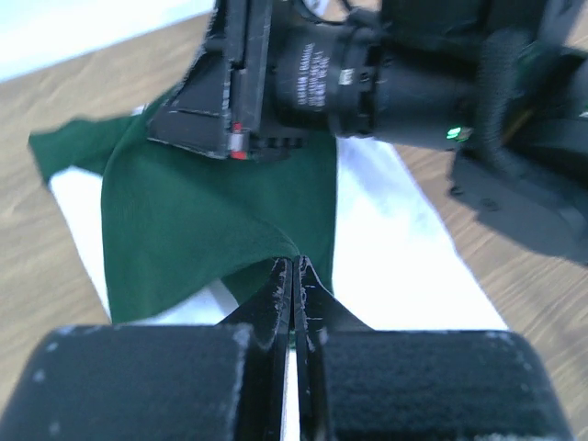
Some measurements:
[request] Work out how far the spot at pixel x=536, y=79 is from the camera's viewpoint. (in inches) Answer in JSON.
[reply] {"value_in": 5.5}
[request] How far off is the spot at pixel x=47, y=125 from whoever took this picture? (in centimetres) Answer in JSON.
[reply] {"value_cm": 27.5}
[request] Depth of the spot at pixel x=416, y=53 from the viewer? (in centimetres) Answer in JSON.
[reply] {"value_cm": 15.5}
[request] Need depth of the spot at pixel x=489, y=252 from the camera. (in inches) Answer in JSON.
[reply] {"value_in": 11.0}
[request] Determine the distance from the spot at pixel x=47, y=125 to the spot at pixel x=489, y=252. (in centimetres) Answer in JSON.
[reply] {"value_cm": 35.7}
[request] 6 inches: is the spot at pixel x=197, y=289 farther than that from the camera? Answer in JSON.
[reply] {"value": true}
